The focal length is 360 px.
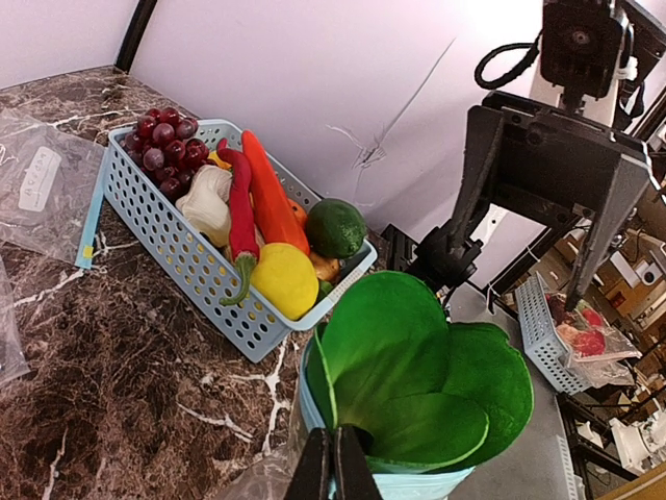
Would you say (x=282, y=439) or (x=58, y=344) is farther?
(x=282, y=439)

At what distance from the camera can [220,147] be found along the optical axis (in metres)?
0.43

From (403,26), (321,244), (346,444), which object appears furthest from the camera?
(403,26)

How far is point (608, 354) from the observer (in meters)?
0.56

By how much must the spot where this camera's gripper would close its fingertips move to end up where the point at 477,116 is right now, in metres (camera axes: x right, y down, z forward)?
(0.077, -0.124, 0.072)

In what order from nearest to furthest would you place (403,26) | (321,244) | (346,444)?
(346,444) < (321,244) < (403,26)

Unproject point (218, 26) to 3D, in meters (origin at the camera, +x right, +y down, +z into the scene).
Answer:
(-0.219, -0.463, 0.613)

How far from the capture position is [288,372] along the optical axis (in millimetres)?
349

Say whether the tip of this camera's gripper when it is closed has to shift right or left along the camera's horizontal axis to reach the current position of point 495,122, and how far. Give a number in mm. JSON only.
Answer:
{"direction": "right", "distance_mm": 85}

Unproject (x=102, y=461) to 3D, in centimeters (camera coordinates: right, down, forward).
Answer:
(-16.0, 15.2, 19.2)

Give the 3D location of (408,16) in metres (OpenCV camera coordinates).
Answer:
(0.155, -0.432, 0.545)

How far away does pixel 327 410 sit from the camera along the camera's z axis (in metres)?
0.09

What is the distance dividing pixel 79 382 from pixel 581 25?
380mm

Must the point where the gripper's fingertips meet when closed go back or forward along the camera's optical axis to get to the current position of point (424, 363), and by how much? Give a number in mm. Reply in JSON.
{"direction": "forward", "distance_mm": 53}

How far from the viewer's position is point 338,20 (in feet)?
1.88

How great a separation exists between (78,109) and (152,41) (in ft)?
1.05

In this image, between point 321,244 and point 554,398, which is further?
point 554,398

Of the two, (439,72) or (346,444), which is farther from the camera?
(439,72)

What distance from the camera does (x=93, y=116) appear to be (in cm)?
45.6

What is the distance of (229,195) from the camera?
0.35 metres

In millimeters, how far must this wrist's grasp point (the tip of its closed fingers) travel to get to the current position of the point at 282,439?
232

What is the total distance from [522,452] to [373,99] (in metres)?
0.68

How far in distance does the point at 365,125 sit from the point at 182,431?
608 millimetres

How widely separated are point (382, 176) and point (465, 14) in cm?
37.0

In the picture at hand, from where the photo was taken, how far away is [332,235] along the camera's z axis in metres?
0.39

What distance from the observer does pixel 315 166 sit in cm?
73.0

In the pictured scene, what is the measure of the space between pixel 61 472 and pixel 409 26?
76.6cm
